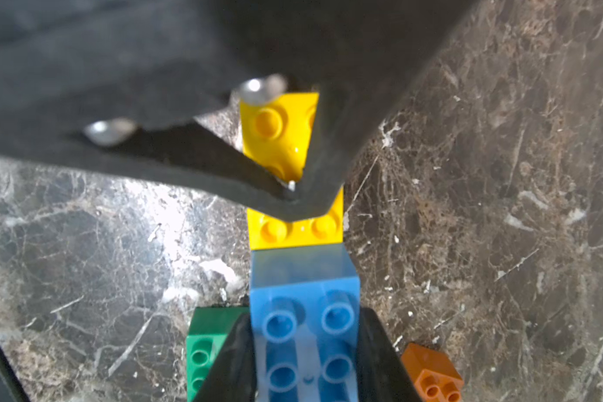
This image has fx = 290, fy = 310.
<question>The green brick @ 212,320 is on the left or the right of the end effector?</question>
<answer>left</answer>
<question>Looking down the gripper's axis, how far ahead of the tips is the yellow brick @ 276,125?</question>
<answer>around 2.1 centimetres</answer>
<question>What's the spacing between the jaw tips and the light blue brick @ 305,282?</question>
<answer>around 2.2 centimetres</answer>
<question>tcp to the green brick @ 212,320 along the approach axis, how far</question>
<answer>around 4.3 centimetres</answer>
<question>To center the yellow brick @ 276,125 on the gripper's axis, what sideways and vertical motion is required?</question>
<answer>left 0.9 centimetres; up 5.7 centimetres</answer>
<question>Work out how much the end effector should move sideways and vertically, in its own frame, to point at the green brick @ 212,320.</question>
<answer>left 5.1 centimetres; down 5.4 centimetres</answer>
